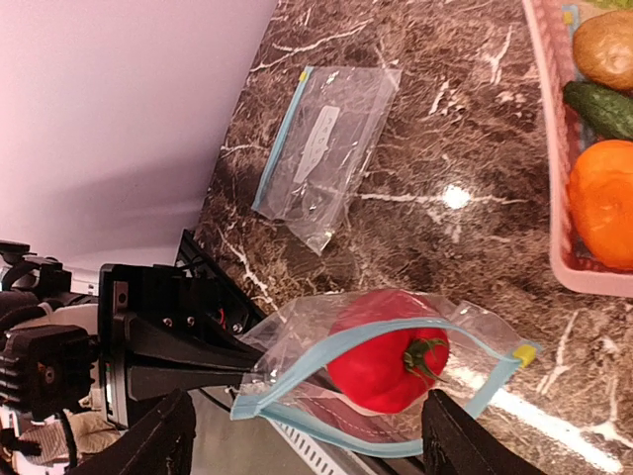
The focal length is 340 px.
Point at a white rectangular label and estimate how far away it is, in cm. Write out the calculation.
Location: (315, 148)
Edge pixels: (303, 180), (332, 105)
Span in the image = sqrt((332 - 303)^2 + (180 - 105)^2) = 80 px
Physical span ≈ 10.4 cm
Depth = focal length * physical span / span in the image = 340 * 10.4 / 80 = 44.2 cm
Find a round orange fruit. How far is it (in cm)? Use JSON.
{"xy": [600, 178], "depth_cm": 14.6}
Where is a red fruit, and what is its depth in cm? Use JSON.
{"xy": [390, 370], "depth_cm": 16.7}
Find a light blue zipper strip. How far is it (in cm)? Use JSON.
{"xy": [282, 134], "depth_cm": 47.2}
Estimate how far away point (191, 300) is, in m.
0.213
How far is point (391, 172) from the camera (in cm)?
33.8
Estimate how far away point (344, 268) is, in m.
0.367
